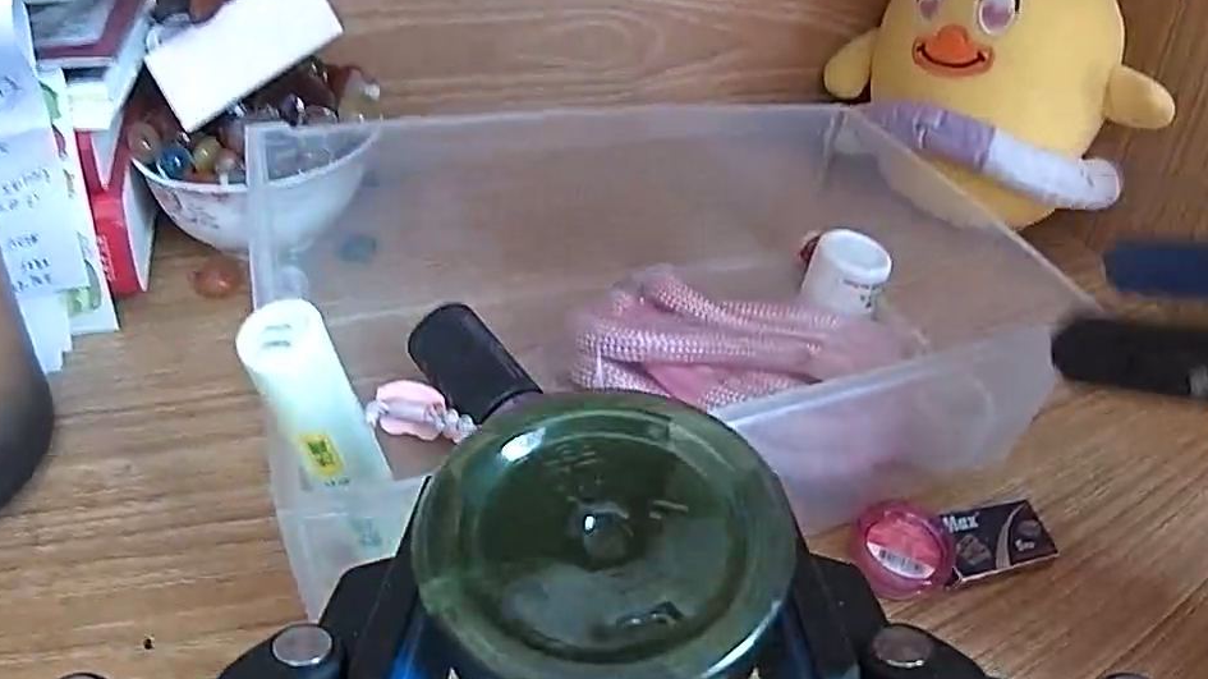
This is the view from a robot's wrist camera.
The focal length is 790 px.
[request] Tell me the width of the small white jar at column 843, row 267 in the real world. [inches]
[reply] 1.2 inches
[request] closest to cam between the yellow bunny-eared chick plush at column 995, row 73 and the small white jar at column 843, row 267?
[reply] the small white jar
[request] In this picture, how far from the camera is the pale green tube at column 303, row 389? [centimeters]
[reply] 12.2 centimeters
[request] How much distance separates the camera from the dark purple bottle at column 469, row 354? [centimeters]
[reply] 24.0 centimeters
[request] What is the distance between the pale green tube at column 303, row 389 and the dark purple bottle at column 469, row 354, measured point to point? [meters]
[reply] 0.119 meters
